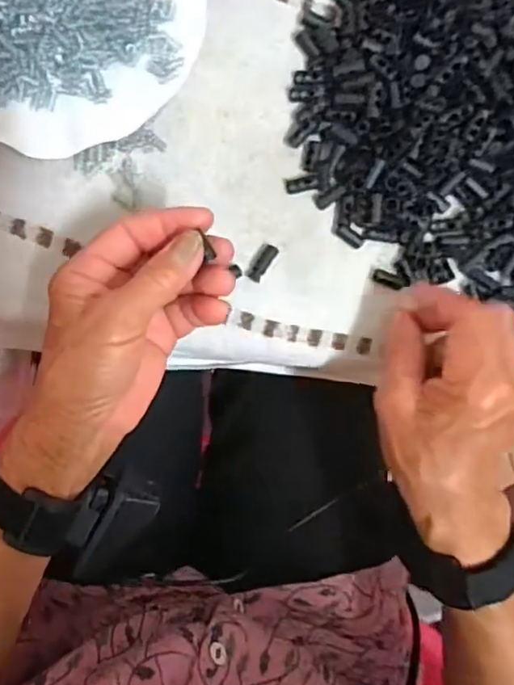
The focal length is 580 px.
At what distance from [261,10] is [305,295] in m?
0.183

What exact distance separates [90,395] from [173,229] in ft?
0.325

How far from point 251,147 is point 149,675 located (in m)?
0.321

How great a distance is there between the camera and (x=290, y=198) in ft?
1.264

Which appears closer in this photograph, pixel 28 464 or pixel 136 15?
pixel 28 464

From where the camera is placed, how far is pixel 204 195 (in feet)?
1.202

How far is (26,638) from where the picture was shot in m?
0.394

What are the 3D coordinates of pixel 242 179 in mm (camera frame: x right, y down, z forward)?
(-17, -104, 376)

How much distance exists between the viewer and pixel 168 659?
0.332 meters

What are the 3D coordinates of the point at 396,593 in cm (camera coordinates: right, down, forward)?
(10.0, 20.1, 49.1)

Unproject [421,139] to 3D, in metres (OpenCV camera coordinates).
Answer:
(0.090, -0.123, 0.381)

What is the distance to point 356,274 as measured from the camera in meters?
0.400

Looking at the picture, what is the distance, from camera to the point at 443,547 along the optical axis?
1.145 ft

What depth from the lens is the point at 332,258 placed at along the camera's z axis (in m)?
0.395

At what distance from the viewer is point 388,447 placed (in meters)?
0.354

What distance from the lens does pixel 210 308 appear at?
0.307 m

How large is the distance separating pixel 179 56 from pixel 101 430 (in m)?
0.225

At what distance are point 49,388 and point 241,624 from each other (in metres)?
0.214

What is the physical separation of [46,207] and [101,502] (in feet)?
0.594
